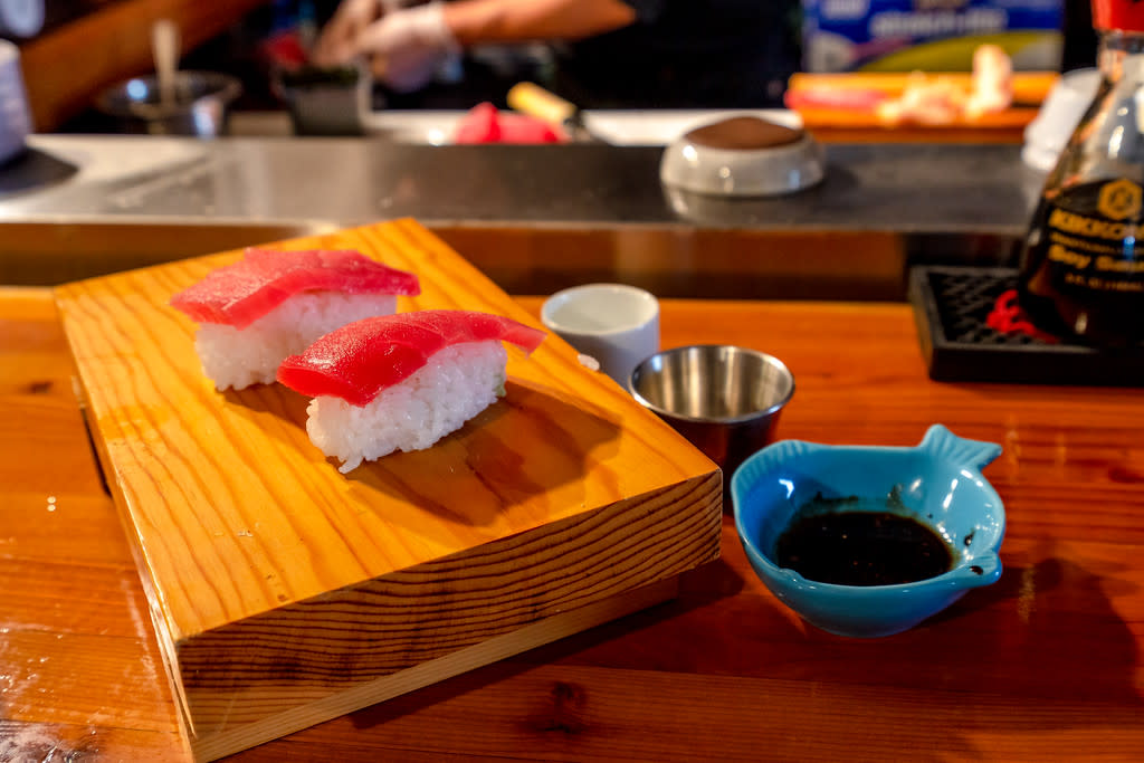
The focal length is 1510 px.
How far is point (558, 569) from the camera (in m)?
0.494
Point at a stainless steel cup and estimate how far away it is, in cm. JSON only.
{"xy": [716, 397], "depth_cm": 62.3}
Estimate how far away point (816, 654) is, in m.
0.518
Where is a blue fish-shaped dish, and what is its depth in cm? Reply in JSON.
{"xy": [879, 482], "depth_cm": 55.8}
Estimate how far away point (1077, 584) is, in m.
0.541
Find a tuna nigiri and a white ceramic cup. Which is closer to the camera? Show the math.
Tuna nigiri: pixel (401, 379), depth ≈ 50.9 cm
White ceramic cup: pixel (607, 324), depth ≈ 65.3 cm
Depths: 50.9 < 65.3
Answer: tuna nigiri
